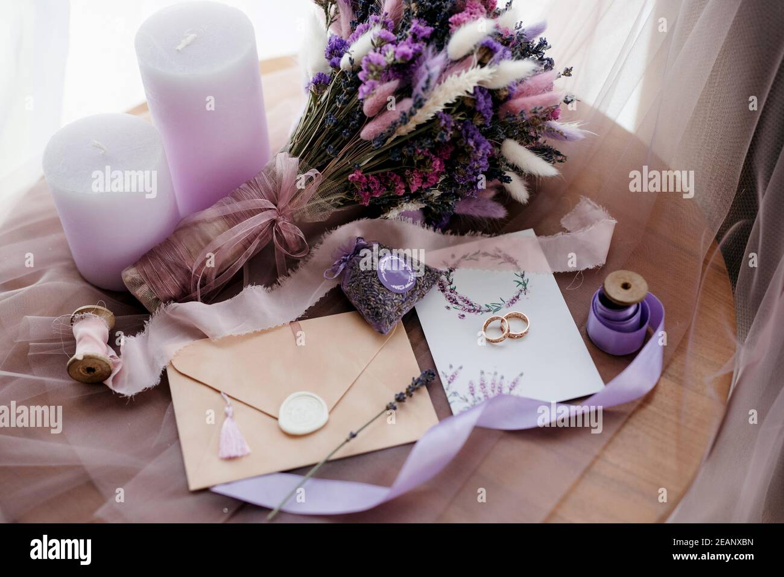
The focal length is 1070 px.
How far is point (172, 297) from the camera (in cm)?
80.3
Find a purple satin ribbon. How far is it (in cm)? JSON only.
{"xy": [458, 433], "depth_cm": 72.3}
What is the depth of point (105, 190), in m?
0.75
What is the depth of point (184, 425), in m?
0.75
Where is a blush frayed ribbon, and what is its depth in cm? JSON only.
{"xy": [312, 284], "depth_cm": 82.5}
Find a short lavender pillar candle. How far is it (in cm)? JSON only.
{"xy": [110, 192], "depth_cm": 75.0}
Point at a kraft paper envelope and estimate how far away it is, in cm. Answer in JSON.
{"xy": [289, 371], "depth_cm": 77.6}
